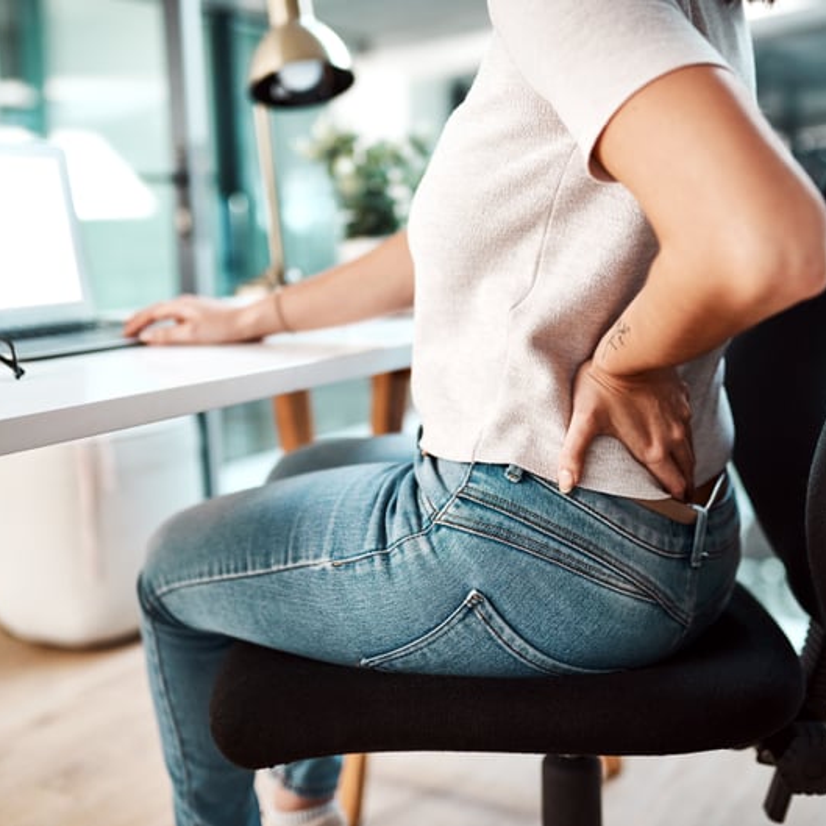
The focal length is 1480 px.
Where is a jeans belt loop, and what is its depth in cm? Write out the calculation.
Position in the image: (701, 525)
Edge pixels: (692, 567), (725, 470)
Size in the image = sqrt((725 - 692)^2 + (567 - 470)^2) = 102 px
Physical size: about 7.3 cm
Depth = focal length * physical size / size in the image = 1480 * 7.3 / 102 = 105.9 cm
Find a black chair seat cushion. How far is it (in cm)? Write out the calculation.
Position in the image: (516, 709)
Edge pixels: (211, 719), (801, 686)
Size in the image = sqrt((801 - 211)^2 + (719 - 686)^2) = 591 px
Physical size: about 41.5 cm
Depth = focal length * physical size / size in the image = 1480 * 41.5 / 591 = 103.9 cm
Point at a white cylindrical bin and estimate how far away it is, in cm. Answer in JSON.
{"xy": [77, 530], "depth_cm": 225.1}
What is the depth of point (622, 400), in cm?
101.8
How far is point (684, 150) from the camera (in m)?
0.873
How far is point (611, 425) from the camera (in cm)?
102.4
